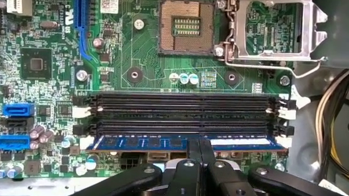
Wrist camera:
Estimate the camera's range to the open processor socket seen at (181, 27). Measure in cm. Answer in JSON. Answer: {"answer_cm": 18.7}
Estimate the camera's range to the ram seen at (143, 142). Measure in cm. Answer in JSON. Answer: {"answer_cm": 17.6}
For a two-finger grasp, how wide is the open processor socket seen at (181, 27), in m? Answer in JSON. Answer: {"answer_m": 0.041}
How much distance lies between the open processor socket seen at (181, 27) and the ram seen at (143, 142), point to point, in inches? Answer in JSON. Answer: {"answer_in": 3.5}
